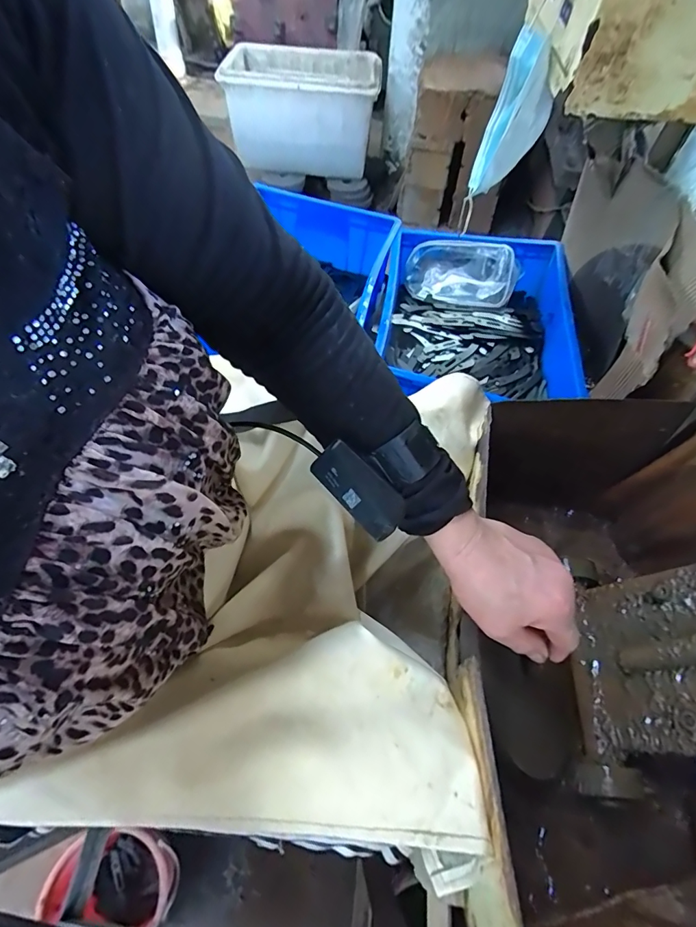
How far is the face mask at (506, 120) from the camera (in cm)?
54.0
